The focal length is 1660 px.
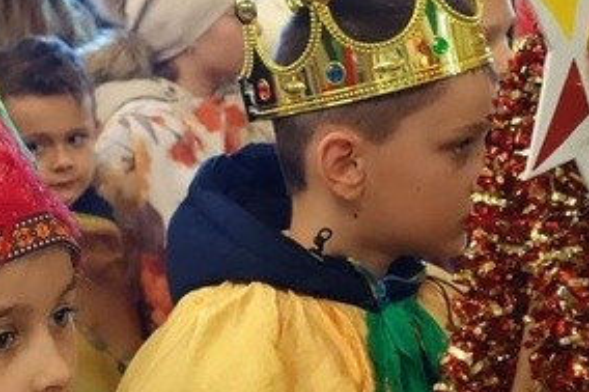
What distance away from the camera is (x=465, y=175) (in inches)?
94.5

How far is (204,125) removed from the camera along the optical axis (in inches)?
158

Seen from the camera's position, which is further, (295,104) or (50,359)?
(295,104)

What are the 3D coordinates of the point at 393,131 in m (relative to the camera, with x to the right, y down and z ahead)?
(0.14, -0.09, 2.40)

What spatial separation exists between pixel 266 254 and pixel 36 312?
0.52m

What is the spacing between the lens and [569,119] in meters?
1.94

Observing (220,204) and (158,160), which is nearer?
(220,204)

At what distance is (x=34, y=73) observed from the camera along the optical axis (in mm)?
3344

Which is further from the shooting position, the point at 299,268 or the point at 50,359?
the point at 299,268

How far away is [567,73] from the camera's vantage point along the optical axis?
1.93 meters

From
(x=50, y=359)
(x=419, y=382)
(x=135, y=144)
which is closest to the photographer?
(x=50, y=359)

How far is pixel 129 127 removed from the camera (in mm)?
3864

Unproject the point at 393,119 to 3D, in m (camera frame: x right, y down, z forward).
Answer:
(0.14, -0.11, 2.40)

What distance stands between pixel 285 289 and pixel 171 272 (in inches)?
8.1

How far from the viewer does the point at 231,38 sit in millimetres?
4192

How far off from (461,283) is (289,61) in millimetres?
514

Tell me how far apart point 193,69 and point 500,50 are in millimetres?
1324

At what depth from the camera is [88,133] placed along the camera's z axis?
3409 mm

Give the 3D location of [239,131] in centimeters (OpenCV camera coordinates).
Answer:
(-14, -16, 409)

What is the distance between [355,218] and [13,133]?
624mm

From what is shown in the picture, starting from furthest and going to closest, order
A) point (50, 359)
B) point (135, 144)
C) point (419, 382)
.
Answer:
point (135, 144), point (419, 382), point (50, 359)

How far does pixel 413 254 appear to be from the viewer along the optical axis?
2.46 meters

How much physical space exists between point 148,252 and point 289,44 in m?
1.25
